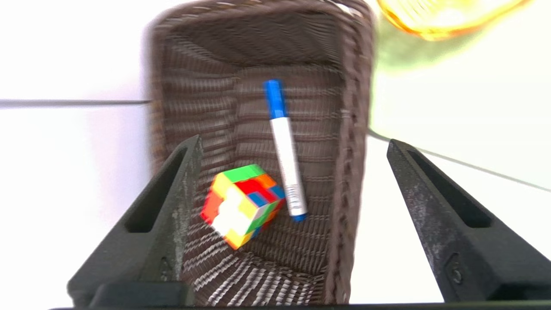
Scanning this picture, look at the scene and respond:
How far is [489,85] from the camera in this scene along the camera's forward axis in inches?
8.25

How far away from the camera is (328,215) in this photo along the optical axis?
0.289 m

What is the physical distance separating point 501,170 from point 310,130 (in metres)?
0.162

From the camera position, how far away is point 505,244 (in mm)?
71

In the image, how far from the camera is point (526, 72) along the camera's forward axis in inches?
7.79

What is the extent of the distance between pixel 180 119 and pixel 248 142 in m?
0.084

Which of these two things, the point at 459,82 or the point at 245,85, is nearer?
the point at 459,82

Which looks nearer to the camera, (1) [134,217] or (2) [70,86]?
(1) [134,217]

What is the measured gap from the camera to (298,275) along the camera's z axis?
0.309 meters

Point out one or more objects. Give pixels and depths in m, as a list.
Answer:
- multicoloured plastic puzzle cube (242, 204): 0.264 m

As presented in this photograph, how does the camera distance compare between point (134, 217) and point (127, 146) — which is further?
point (127, 146)

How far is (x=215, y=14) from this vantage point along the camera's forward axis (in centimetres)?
21.2

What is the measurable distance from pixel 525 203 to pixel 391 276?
0.423ft

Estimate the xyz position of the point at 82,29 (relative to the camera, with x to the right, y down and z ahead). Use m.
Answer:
(-0.142, -0.094, 0.202)

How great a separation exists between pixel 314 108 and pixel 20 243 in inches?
10.94

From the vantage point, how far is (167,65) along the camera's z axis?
25.2cm

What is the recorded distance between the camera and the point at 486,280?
67mm

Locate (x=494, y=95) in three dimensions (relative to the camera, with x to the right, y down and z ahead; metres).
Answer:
(0.167, -0.047, 0.209)
